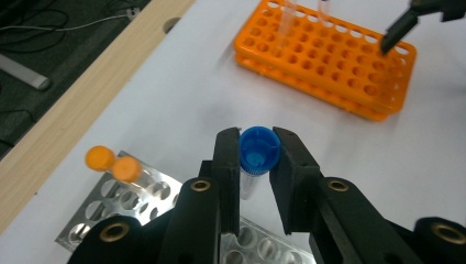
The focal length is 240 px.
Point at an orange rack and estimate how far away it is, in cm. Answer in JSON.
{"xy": [328, 61], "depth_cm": 34.0}
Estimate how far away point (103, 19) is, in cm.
135.0
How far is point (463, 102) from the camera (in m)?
0.358
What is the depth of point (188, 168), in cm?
32.0
